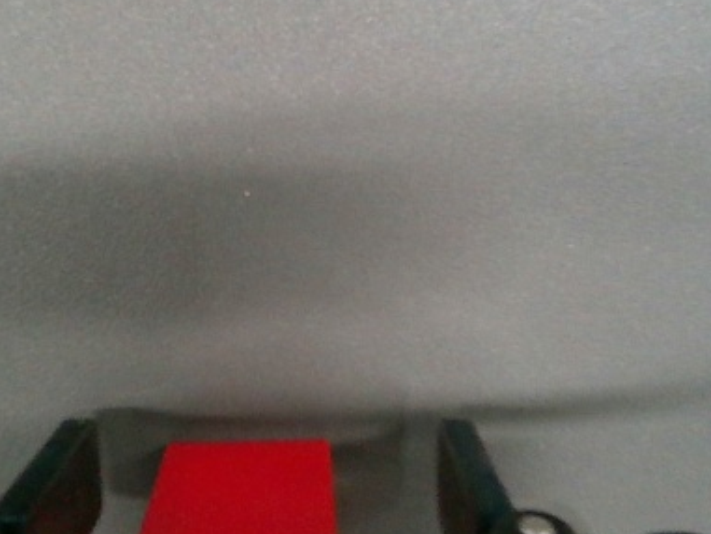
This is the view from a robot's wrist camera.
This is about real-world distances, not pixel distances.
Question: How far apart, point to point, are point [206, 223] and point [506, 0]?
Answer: 2.9 in

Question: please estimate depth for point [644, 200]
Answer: About 6.0 in from the camera.

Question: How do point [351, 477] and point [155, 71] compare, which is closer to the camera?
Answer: Point [155, 71], it seems.

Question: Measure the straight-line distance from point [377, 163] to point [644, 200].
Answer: Roughly 2.2 in.

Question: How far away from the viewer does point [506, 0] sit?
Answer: That's 5.4 in.

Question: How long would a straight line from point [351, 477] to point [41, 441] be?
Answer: ~2.6 in

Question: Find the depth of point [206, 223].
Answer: Around 5.7 in.

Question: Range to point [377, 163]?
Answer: 5.7 in from the camera.

